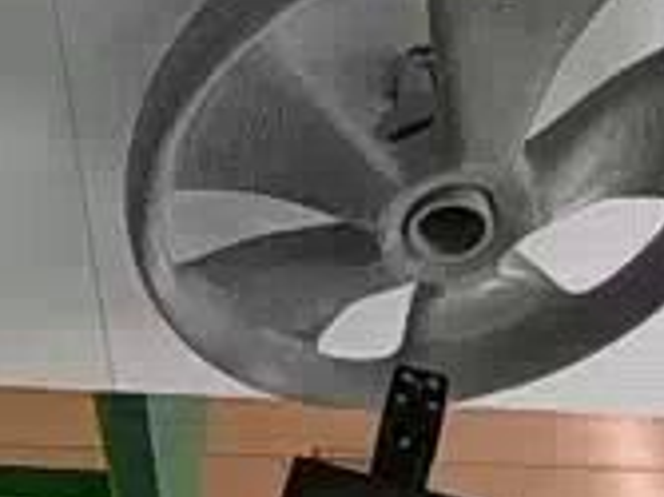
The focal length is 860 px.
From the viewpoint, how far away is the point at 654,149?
0.391 metres

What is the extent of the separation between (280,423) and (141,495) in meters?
0.724

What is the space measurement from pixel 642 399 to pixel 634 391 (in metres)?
0.011

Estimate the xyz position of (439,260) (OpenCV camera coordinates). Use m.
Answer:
(0.046, 0.005, 0.389)

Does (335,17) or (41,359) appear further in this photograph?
(41,359)

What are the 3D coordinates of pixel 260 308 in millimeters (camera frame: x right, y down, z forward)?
(-39, 31, 454)

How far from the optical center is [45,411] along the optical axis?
1.467 metres

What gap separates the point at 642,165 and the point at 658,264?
0.224ft

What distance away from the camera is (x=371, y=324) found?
606mm

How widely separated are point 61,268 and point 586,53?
348 mm

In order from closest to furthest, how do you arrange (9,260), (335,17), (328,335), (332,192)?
(332,192)
(335,17)
(9,260)
(328,335)

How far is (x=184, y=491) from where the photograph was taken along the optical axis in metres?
0.918

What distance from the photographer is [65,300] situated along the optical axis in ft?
1.908

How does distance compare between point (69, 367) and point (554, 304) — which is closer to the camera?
point (554, 304)

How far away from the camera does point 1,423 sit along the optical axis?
4.894 feet

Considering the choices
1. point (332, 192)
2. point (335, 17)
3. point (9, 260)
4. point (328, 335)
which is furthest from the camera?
point (328, 335)

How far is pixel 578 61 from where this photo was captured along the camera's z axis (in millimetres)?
463

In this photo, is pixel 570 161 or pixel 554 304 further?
pixel 554 304

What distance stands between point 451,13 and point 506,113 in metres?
0.049

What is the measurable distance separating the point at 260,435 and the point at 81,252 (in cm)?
104.5

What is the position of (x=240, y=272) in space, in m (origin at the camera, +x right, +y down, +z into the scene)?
(-0.048, 0.012, 0.442)

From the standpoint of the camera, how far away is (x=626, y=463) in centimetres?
162.8

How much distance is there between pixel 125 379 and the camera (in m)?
0.644
